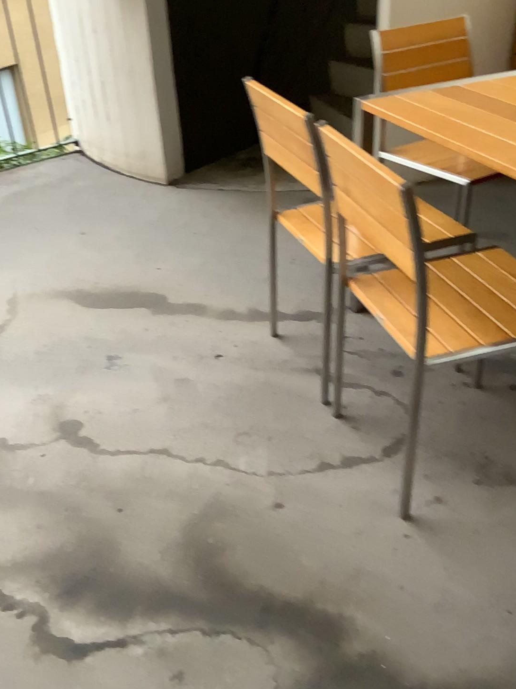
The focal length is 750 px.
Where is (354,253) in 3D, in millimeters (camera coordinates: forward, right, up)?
(1934, 246, 234)

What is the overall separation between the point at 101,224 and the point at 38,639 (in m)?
2.27

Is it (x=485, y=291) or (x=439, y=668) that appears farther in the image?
(x=485, y=291)

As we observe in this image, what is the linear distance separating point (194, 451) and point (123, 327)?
0.77 meters

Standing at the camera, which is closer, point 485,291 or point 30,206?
point 485,291

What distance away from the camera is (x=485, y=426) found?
2.11 metres

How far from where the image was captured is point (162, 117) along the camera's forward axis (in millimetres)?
3731

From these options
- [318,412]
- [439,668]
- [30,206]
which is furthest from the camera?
[30,206]

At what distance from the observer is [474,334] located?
169cm

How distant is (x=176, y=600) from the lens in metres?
1.65

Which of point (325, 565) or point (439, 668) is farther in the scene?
point (325, 565)

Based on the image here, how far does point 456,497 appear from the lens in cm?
189

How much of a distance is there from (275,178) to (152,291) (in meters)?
0.73

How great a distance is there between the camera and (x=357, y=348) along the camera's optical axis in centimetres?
242

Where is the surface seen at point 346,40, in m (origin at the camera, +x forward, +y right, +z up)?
(4.49, 0.53, 1.80)

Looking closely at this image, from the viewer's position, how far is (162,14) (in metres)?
3.57

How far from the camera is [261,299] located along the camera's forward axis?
2.82 m

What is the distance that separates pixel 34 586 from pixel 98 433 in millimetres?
555

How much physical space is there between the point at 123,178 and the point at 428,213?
252cm

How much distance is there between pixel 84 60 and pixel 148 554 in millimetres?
3205

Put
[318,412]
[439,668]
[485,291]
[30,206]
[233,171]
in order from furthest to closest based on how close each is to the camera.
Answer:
[233,171] > [30,206] > [318,412] > [485,291] > [439,668]

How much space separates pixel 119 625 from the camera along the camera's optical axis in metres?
1.59

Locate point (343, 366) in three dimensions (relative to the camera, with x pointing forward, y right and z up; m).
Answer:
(2.33, 0.26, -0.07)
